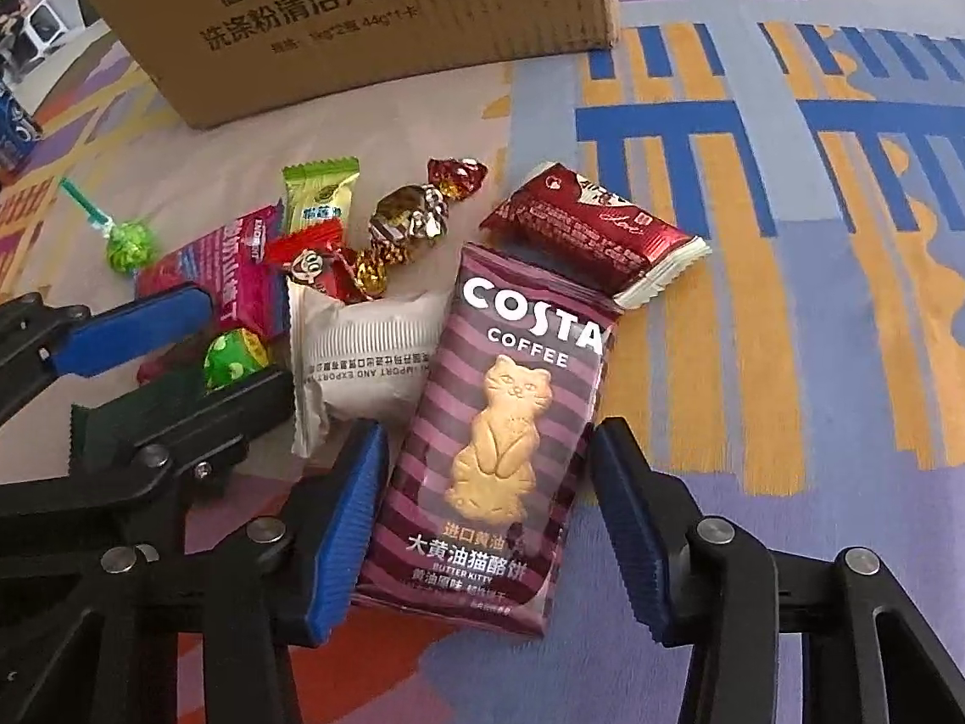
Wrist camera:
Prompt: From where this photo was taken, how far away is the green candy at 238,354? Roughly is fine.
Response: About 5 in

Prompt: I want the one farther from the camera, the maroon Costa Coffee biscuit packet at 470,530 or the pink packet at 220,261.
Response: The pink packet

Prompt: If you measured straight from the maroon Costa Coffee biscuit packet at 470,530 to the pink packet at 220,261 with a ruler, what would you get? Roughly is fine.
Response: About 5 in

